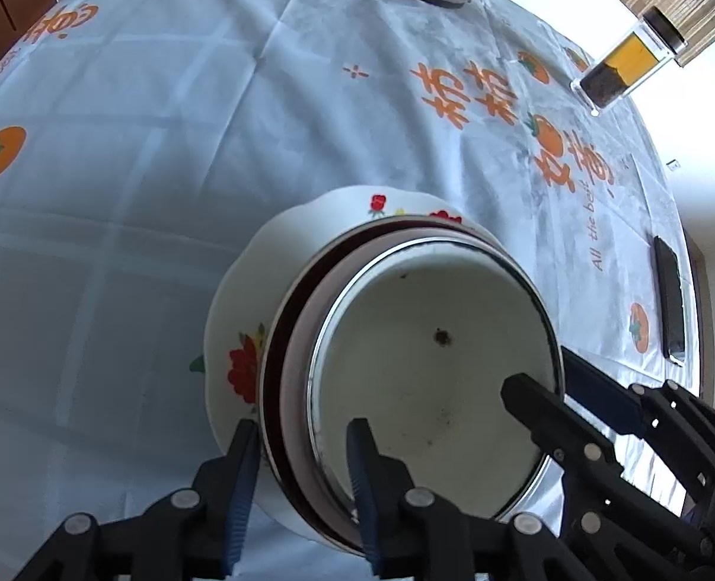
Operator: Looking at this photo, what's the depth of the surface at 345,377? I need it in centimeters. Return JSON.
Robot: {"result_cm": 14.7}
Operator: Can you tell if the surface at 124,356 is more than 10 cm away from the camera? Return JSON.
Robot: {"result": true}
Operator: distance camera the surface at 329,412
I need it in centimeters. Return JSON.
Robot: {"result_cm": 13.8}
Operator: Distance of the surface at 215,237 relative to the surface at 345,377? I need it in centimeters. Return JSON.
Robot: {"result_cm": 11.0}
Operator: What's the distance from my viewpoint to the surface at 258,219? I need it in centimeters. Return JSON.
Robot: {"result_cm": 20.4}
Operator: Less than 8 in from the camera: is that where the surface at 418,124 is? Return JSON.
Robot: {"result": false}
